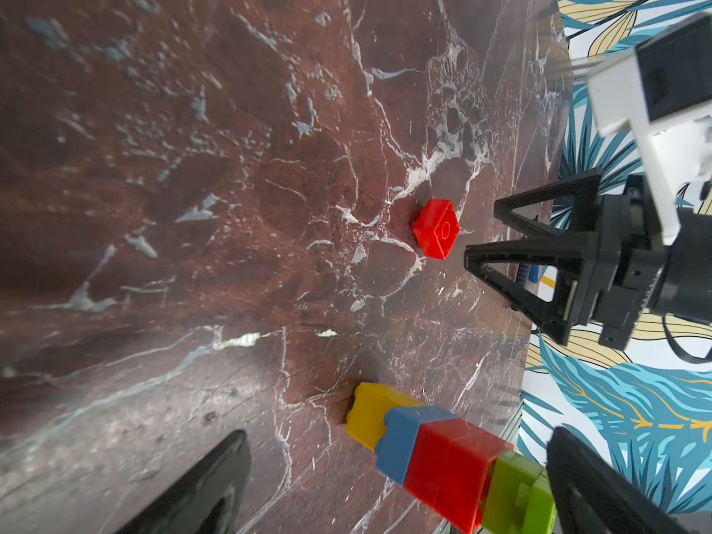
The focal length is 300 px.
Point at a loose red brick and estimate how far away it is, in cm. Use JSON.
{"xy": [437, 228], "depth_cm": 22.8}
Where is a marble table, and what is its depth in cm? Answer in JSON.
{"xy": [201, 187], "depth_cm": 11.7}
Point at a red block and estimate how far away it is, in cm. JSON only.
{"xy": [434, 458], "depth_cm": 15.6}
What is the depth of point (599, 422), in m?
0.685
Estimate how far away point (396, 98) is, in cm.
20.0
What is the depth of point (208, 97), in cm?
11.4
